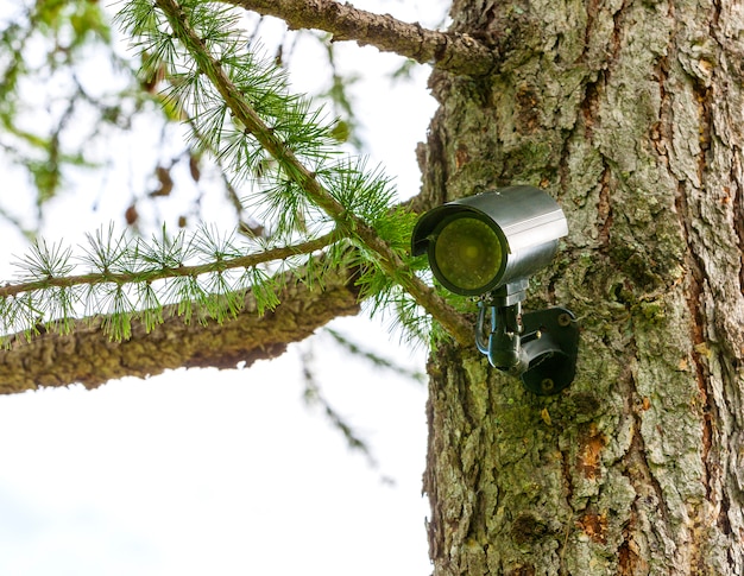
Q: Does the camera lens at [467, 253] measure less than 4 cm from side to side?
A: no
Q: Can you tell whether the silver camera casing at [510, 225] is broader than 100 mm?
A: no
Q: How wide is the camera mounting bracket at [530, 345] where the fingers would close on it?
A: 6.0 cm
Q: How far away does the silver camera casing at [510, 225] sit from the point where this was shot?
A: 89.8 cm
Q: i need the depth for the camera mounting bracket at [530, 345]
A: 100.2 cm
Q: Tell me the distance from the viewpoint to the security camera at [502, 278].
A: 89.9 cm
